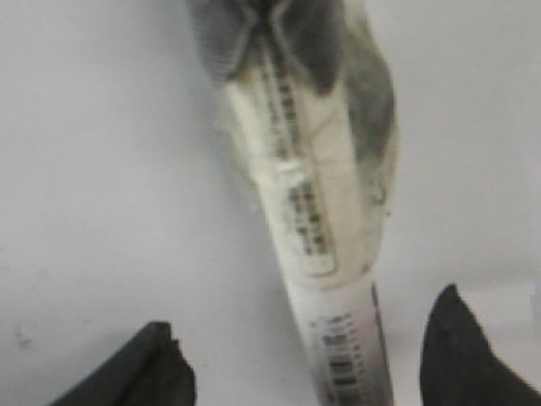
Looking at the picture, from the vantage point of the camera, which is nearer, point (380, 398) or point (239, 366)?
point (380, 398)

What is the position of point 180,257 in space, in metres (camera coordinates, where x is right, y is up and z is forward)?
(-0.018, -0.011, 0.138)

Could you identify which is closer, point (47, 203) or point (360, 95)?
point (360, 95)

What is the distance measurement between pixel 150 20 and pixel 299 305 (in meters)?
0.052

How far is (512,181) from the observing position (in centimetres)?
13.9

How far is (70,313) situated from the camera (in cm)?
14.1

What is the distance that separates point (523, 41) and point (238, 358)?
8.8cm

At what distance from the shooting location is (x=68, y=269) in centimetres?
13.6

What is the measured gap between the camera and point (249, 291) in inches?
5.63

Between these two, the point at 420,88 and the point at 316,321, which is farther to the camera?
the point at 420,88

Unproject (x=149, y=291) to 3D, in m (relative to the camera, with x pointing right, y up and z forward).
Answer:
(-0.025, -0.018, 0.141)

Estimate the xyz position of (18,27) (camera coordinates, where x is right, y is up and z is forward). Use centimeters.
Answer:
(-4.0, 2.8, 11.2)

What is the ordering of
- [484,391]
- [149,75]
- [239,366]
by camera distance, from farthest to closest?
1. [239,366]
2. [149,75]
3. [484,391]

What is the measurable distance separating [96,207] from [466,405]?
0.075m

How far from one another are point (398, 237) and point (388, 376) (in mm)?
29

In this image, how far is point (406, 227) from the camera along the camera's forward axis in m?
0.141

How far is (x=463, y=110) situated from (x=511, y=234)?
0.106 feet

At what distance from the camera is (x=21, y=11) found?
11.1cm

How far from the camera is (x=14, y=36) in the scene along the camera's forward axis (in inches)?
4.43

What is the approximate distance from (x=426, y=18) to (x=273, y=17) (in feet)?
0.139

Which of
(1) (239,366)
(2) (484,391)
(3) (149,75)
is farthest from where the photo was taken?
(1) (239,366)

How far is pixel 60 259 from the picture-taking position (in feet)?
0.440

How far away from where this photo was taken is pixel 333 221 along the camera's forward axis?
0.099 metres
